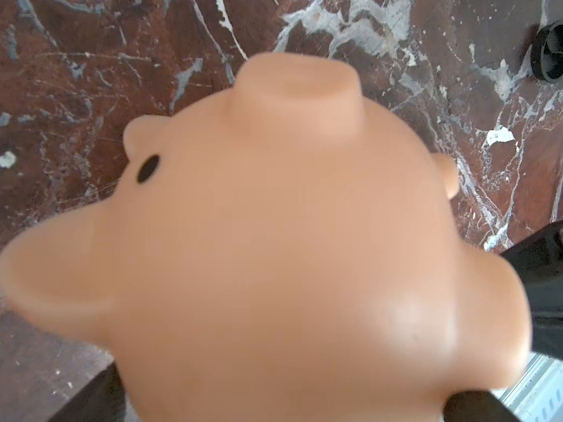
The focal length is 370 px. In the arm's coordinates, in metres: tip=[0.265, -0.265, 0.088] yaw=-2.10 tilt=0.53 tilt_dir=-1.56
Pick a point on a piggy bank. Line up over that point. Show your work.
Piggy bank: pixel (293, 307)
Spot straight below the gripper: (282, 387)
Offset right in the image: about -0.009 m, after correcting for the viewing angle (in raw pixels, the point is right of the landing spot)
Offset up in the image: about 0.034 m
Image right, in the arm's axes = (cos(yaw), sin(yaw)) = (cos(-2.10), sin(-2.10)) = (-0.505, -0.863)
Image up, in the arm's axes = (-sin(yaw), cos(yaw)) = (0.863, -0.505)
Move = offset right * image right + offset up * image up = -0.009 * (-0.505, -0.863) + 0.034 * (0.863, -0.505) = (0.034, -0.009) m
New position = tip + move = (0.265, -0.265) + (0.034, -0.009) = (0.299, -0.274) m
Distance to move = sqrt(0.034^2 + (-0.009)^2) = 0.035 m
Already lined up (within 0.02 m)? 0.035 >= 0.02, so no
